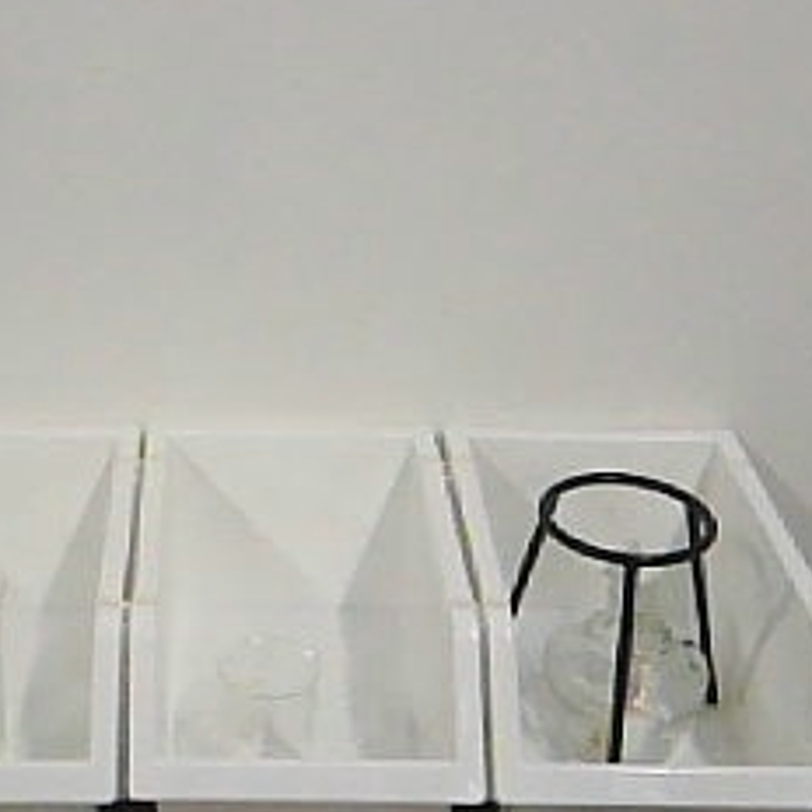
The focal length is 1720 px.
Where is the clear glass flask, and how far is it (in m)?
(575, 621), 0.947 m
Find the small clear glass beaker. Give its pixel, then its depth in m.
(264, 680), 0.885 m
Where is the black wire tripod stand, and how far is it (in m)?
(624, 519), 0.920 m
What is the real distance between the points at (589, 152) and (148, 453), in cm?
27.1
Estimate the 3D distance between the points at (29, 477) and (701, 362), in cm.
35.9
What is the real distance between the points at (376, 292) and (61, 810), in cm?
31.2
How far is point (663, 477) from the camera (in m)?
0.910
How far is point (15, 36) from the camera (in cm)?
83.5
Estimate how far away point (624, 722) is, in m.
0.841
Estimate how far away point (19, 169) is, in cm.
86.1
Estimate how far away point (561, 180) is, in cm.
86.2
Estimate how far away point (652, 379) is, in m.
0.904
